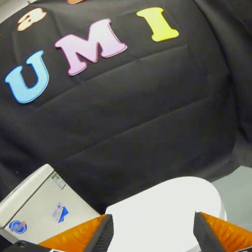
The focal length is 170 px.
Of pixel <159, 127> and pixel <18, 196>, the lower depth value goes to pixel <18, 196>.
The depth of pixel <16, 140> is 91 centimeters.
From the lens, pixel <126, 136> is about 89 centimeters away.
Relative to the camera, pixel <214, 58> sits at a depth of 78 centimeters.
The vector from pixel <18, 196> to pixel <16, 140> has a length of 69 centimeters.
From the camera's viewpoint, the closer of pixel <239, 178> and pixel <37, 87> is pixel <239, 178>.
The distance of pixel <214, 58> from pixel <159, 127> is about 55 centimeters.
